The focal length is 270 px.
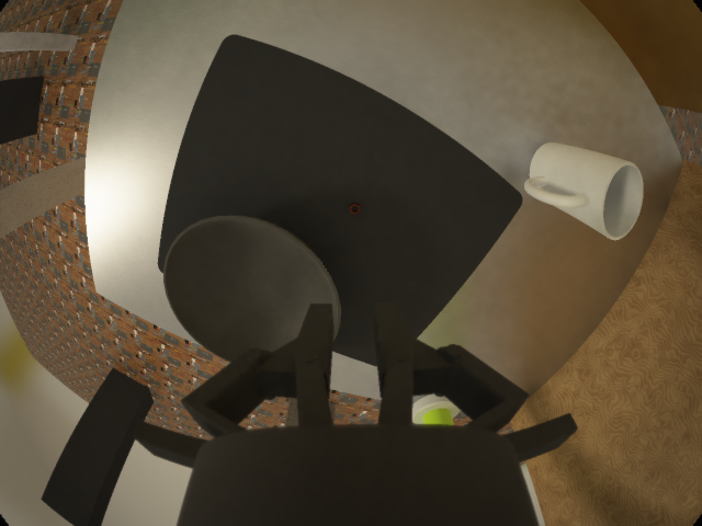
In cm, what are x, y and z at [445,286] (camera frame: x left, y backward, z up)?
(-11.0, -29.7, -2.7)

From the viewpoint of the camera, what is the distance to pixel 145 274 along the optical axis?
0.293 meters

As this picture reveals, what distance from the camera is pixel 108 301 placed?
1319 millimetres

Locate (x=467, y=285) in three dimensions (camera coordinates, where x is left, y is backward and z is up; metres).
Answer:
(-0.138, -0.297, -0.027)

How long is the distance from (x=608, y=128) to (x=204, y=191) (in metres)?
0.482

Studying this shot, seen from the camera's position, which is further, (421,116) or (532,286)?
(532,286)

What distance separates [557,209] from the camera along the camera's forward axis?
248 millimetres

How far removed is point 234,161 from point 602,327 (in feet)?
2.091

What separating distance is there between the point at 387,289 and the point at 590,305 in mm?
364

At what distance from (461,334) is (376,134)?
27.3 cm

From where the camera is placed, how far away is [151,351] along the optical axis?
152.2cm

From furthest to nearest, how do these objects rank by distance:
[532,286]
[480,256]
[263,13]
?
[532,286] > [480,256] > [263,13]

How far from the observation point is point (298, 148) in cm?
22.6

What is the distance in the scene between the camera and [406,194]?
0.247 m

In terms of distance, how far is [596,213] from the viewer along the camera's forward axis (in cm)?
14.6

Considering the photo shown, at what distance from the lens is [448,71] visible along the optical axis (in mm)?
189

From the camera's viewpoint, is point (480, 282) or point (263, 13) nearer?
point (263, 13)
